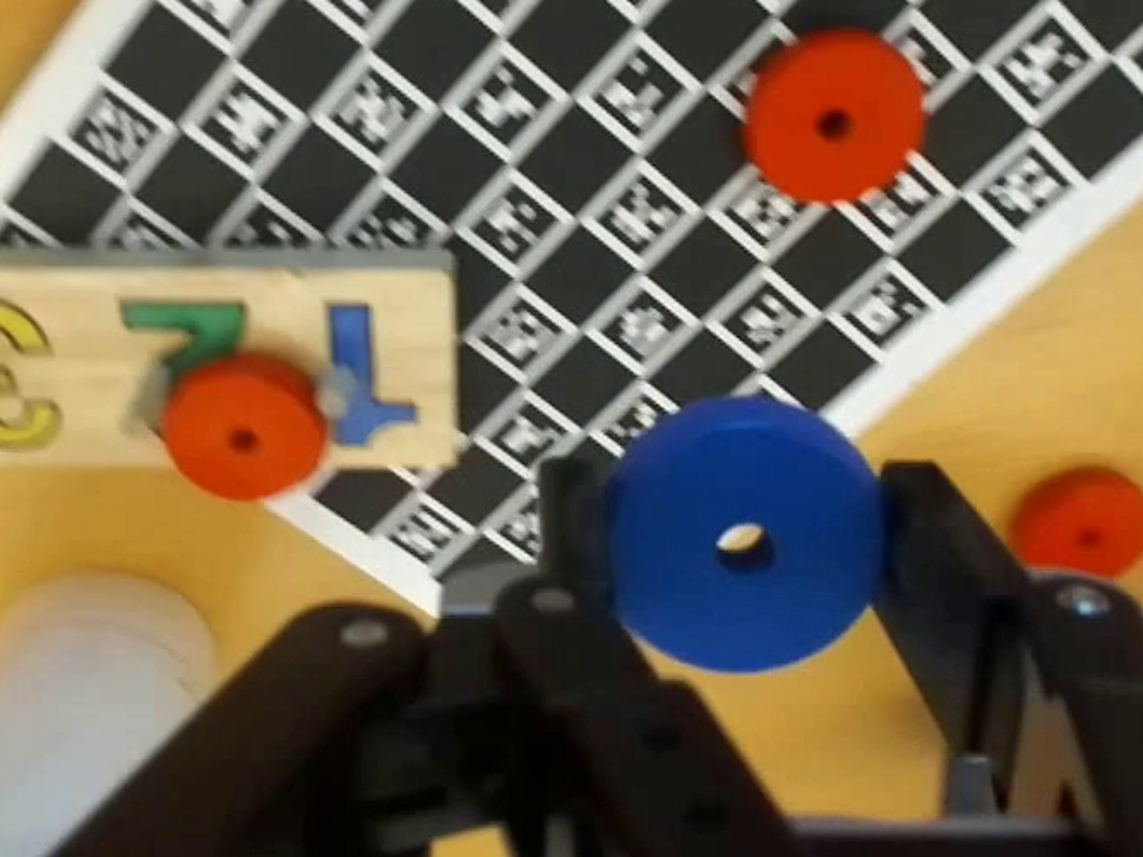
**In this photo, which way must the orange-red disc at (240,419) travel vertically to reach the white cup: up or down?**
down

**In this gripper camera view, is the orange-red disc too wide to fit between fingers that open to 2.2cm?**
Yep.

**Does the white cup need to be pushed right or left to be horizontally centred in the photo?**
right

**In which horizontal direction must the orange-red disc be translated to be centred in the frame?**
right

